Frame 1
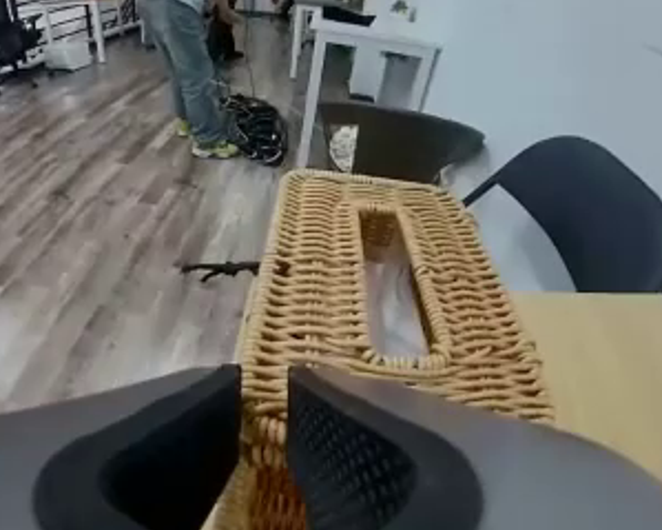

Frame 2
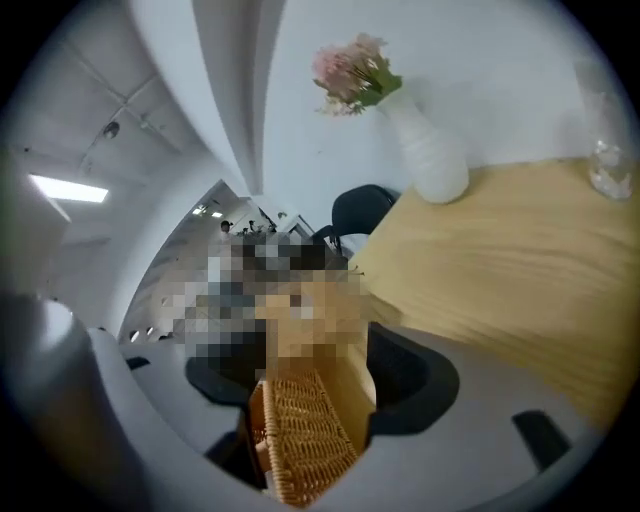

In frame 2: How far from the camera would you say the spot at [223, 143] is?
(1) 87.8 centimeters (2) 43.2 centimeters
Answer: (1) 87.8 centimeters
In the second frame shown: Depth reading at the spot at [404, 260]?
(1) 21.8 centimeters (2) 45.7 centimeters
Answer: (1) 21.8 centimeters
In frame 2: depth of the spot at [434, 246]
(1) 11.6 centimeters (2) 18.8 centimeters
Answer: (2) 18.8 centimeters
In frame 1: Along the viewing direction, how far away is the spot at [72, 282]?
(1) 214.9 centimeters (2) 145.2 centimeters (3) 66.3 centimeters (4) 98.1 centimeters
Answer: (4) 98.1 centimeters
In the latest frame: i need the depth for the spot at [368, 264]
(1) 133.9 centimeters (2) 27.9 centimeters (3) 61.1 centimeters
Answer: (2) 27.9 centimeters
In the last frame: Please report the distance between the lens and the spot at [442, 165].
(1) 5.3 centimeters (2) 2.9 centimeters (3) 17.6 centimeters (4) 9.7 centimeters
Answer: (3) 17.6 centimeters
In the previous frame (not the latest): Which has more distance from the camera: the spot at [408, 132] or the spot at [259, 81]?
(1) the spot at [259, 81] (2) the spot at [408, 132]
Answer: (1) the spot at [259, 81]
